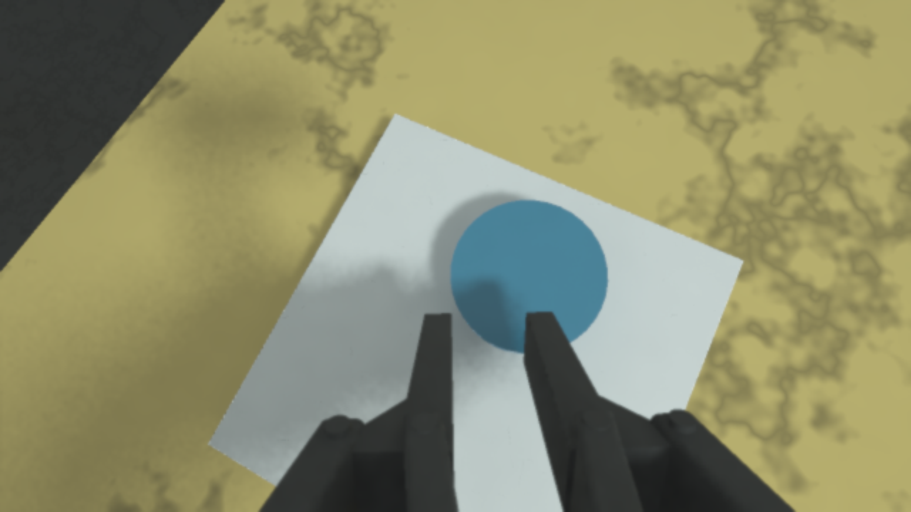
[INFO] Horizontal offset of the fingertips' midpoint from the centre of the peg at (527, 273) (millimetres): 26
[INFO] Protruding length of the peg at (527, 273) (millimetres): 19
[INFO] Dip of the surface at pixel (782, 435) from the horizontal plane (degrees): 0
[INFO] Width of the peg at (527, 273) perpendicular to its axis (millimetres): 52
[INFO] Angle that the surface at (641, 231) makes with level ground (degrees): 0
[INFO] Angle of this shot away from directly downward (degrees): 14
